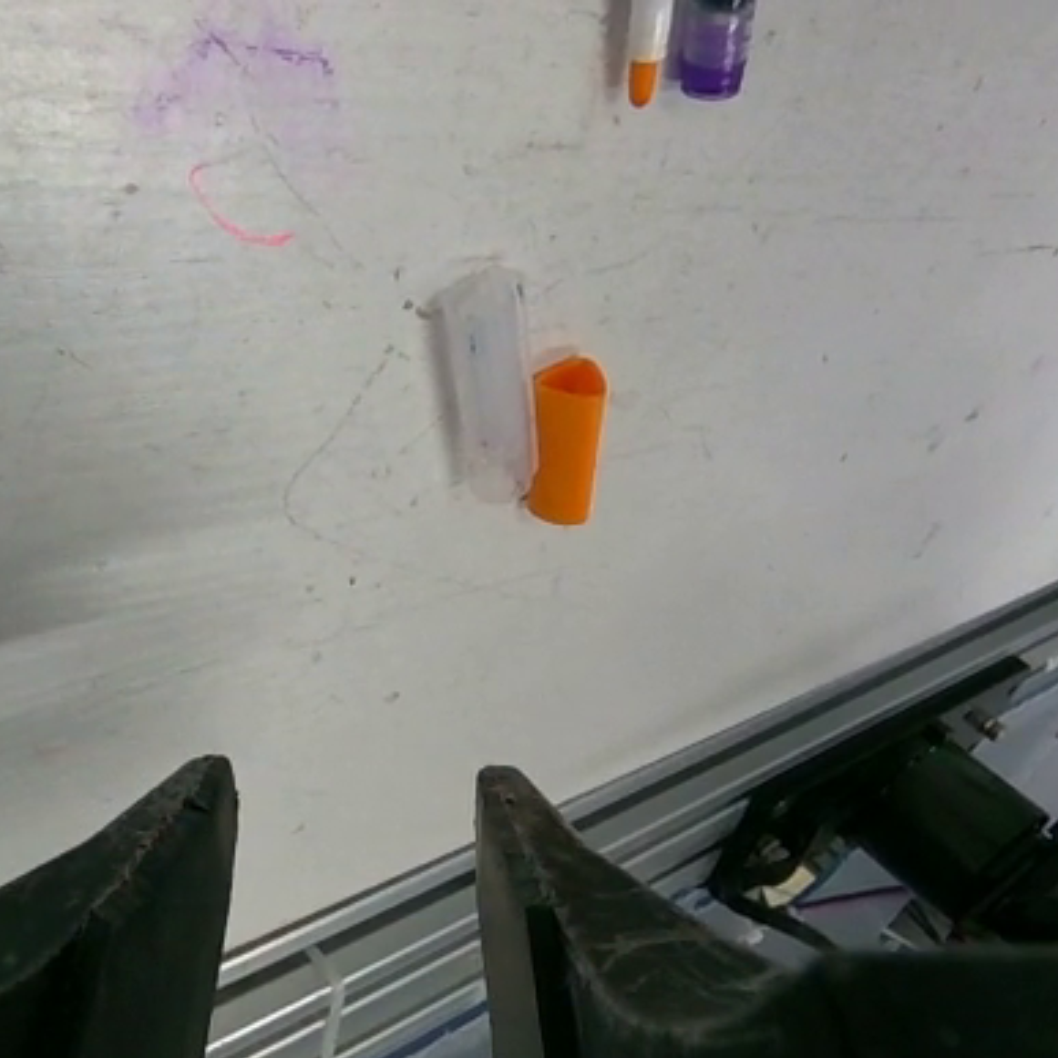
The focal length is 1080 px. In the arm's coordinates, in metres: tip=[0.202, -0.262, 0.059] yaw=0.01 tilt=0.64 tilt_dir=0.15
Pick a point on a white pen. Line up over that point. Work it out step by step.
White pen: pixel (643, 66)
Where the gripper would land: (187, 603)
Error right in the picture ≈ 0.080 m
Error up in the picture ≈ 0.068 m
Picture right, in the arm's axes = (cos(yaw), sin(yaw)) = (cos(0.01), sin(0.01)) = (1.000, 0.010)
Picture up, in the arm's axes = (-sin(yaw), cos(yaw)) = (-0.010, 1.000)
Move = error right × picture right + error up × picture up = 0.080 × (1.000, 0.010) + 0.068 × (-0.010, 1.000) = (0.079, 0.069) m
Goal = tip + move = (0.202, -0.262) + (0.079, 0.069) = (0.281, -0.193) m
Distance to move = √(0.079² + 0.069²) = 0.105 m
Lined up before moving (within 0.02 m)? 0.105 ≥ 0.02, so no
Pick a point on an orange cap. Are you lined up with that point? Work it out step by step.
Orange cap: pixel (570, 389)
Where the gripper would land: (187, 603)
Error right in the picture ≈ 0.076 m
Error up in the picture ≈ 0.015 m
Picture right, in the arm's axes = (cos(yaw), sin(yaw)) = (cos(0.01), sin(0.01)) = (1.000, 0.010)
Picture up, in the arm's axes = (-sin(yaw), cos(yaw)) = (-0.010, 1.000)
Move = error right × picture right + error up × picture up = 0.076 × (1.000, 0.010) + 0.015 × (-0.010, 1.000) = (0.076, 0.016) m
Goal = tip + move = (0.202, -0.262) + (0.076, 0.016) = (0.278, -0.246) m
Distance to move = √(0.076² + 0.016²) = 0.078 m
Lined up (within 0.02 m)? 0.078 ≥ 0.02, so no
